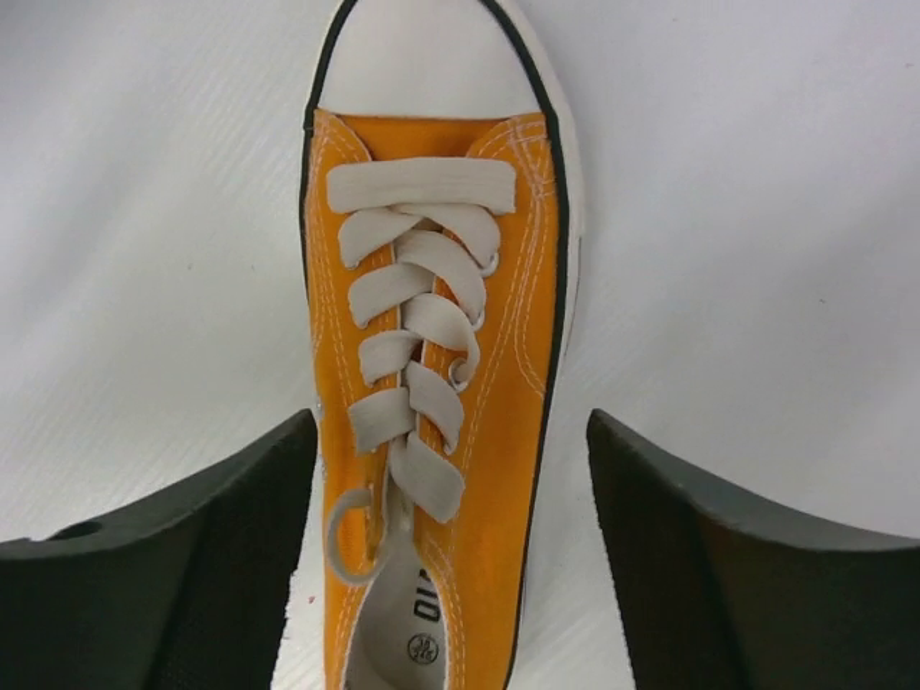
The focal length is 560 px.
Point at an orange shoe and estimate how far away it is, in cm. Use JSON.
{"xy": [442, 194], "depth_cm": 14.3}
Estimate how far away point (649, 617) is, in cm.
10.3
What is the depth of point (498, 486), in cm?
16.5
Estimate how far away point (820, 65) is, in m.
0.17
